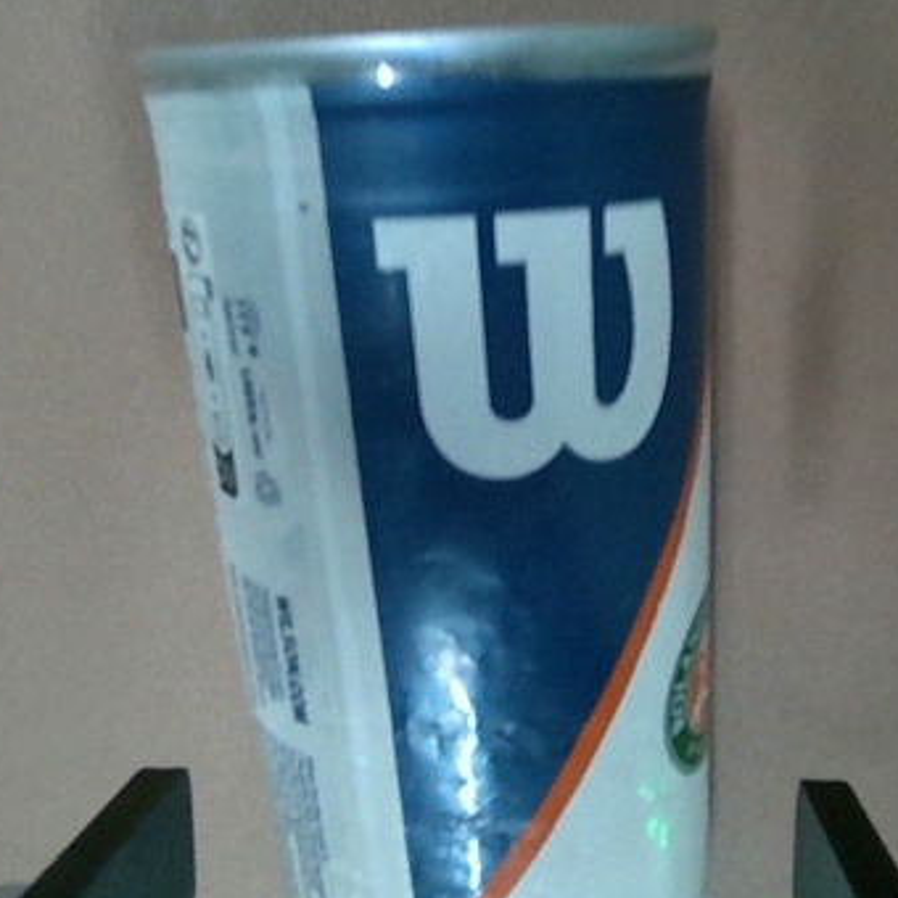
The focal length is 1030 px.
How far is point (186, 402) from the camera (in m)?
0.191
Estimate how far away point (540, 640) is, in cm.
12.9
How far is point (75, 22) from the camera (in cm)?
16.7
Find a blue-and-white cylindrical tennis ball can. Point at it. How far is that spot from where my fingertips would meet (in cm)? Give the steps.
Where the fingertips would meet: pixel (496, 836), depth ≈ 16.4 cm
Blue-and-white cylindrical tennis ball can: pixel (474, 595), depth ≈ 12.5 cm
Ahead = object depth - fingertip depth = 12.5 - 16.4 = -3.9 cm
Right of the fingertips ≈ 0.0 cm
Down from the fingertips ≈ -4.4 cm
Distance = √(ahead² + right² + down²) = √((-3.9)² + 0.0² + (-4.4)²) = 5.9 cm
